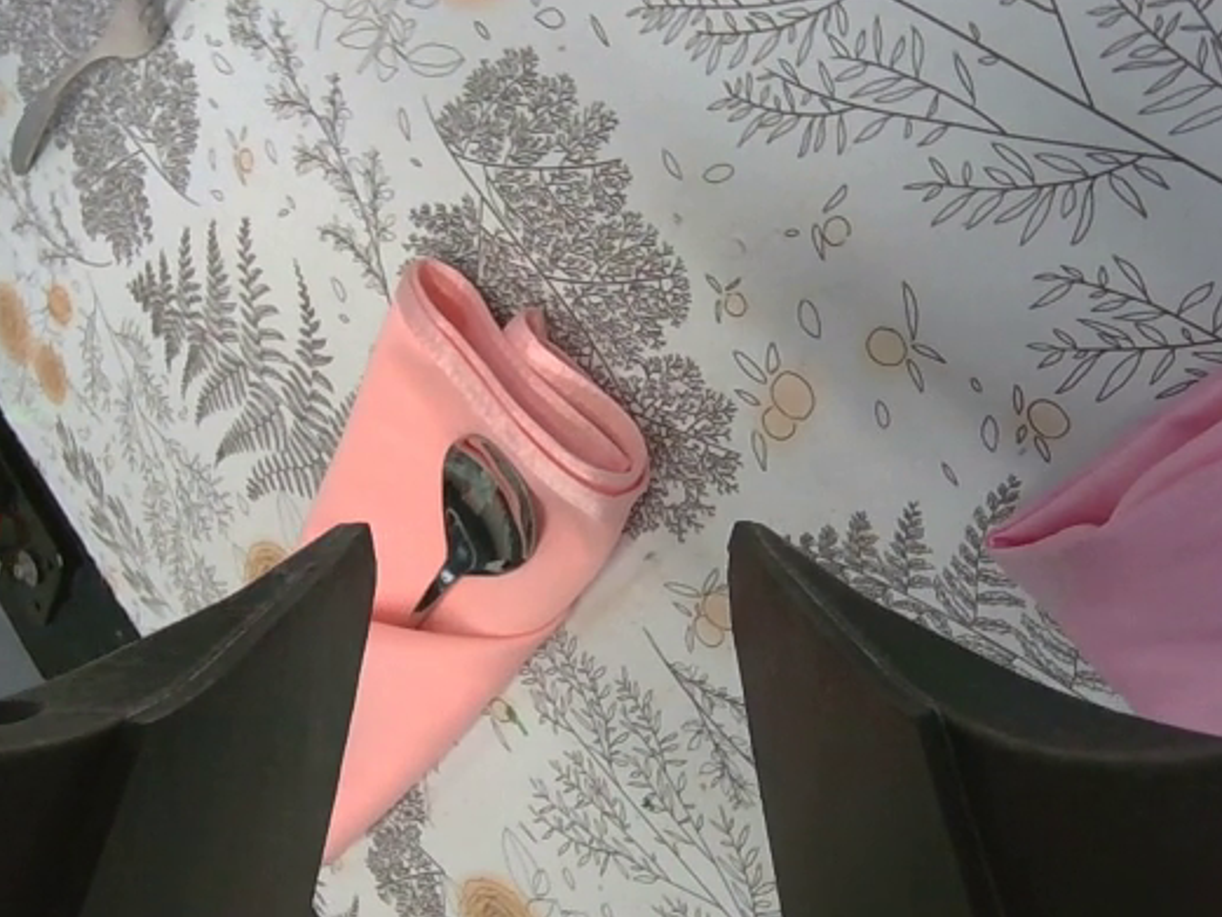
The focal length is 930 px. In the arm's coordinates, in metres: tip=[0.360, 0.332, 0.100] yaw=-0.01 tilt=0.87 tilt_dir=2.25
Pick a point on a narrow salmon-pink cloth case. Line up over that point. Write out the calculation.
Narrow salmon-pink cloth case: at (449, 374)
Going straight down, the gripper lands at: (769, 441)
Error right in the picture ~ -0.078 m
Error up in the picture ~ 0.010 m
Picture right, in the arm's axes = (cos(yaw), sin(yaw)) = (cos(-0.01), sin(-0.01)) = (1.000, -0.010)
Picture up, in the arm's axes = (-sin(yaw), cos(yaw)) = (0.010, 1.000)
Move = error right * picture right + error up * picture up = -0.078 * (1.000, -0.010) + 0.010 * (0.010, 1.000) = (-0.078, 0.011) m
Target = tip + move = (0.360, 0.332) + (-0.078, 0.011) = (0.282, 0.343) m
Distance to move = sqrt((-0.078)**2 + 0.011**2) = 0.079 m
Lined up already (within 0.02 m)? 0.079 >= 0.02, so no
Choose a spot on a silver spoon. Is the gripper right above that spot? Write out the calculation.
Silver spoon: at (491, 521)
Going straight down, the gripper lands at: (769, 441)
Error right in the picture ~ -0.072 m
Error up in the picture ~ -0.031 m
Picture right, in the arm's axes = (cos(yaw), sin(yaw)) = (cos(-0.01), sin(-0.01)) = (1.000, -0.010)
Picture up, in the arm's axes = (-sin(yaw), cos(yaw)) = (0.010, 1.000)
Move = error right * picture right + error up * picture up = -0.072 * (1.000, -0.010) + (-0.031) * (0.010, 1.000) = (-0.072, -0.030) m
Target = tip + move = (0.360, 0.332) + (-0.072, -0.030) = (0.288, 0.302) m
Distance to move = sqrt((-0.072)**2 + (-0.030)**2) = 0.078 m
Lined up (within 0.02 m)? 0.078 >= 0.02, so no
